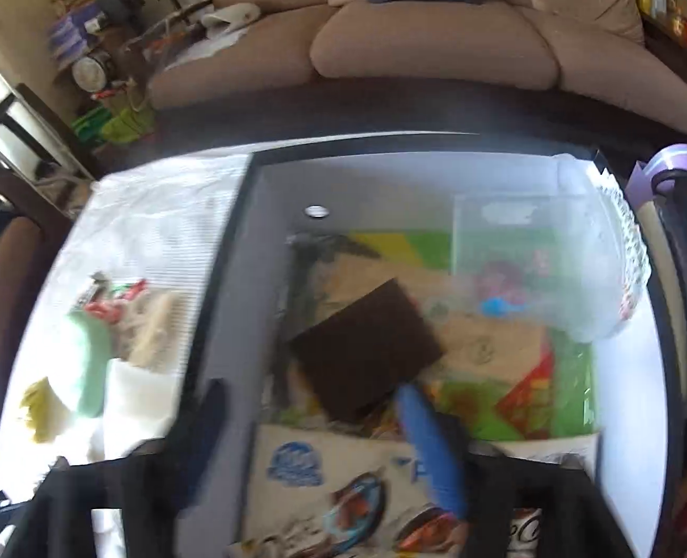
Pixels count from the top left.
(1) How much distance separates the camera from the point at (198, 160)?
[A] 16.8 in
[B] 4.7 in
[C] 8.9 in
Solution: [A]
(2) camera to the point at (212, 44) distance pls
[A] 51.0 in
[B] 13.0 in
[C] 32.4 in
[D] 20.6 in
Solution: [C]
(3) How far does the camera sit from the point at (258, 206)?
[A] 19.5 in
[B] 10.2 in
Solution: [B]
